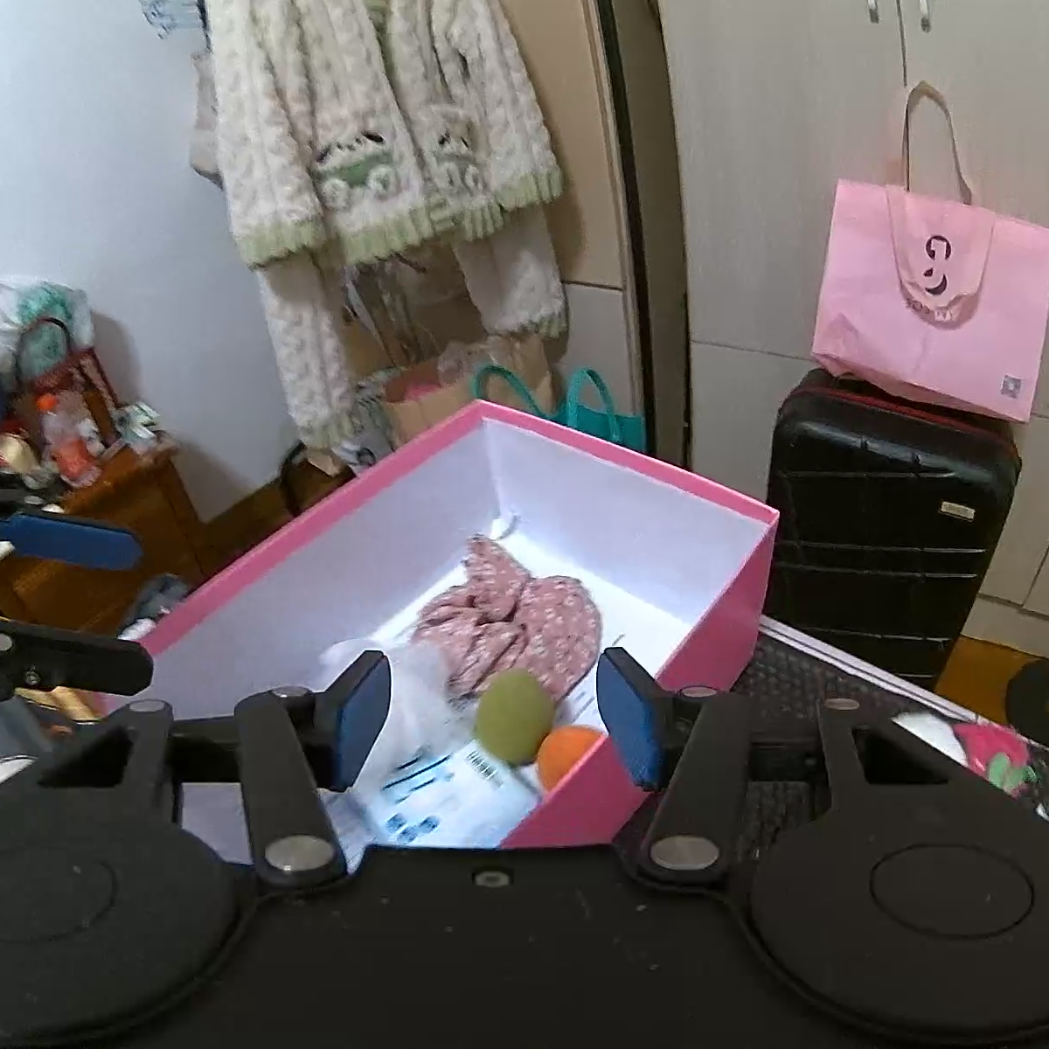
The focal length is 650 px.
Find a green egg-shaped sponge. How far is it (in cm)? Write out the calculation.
Location: (517, 707)
Edges: (480, 698), (547, 733)
Size in pixels = √((547 - 480)² + (733 - 698)²) = 76 px
Actual size ≈ 3.8 cm
Depth = focal length × actual size / size in pixels = 650 × 3.8 / 76 = 32.5 cm
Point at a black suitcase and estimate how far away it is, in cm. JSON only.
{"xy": [891, 494], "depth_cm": 72.5}
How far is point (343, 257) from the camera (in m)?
0.911
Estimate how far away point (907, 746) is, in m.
0.073
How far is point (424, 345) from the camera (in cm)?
149.9
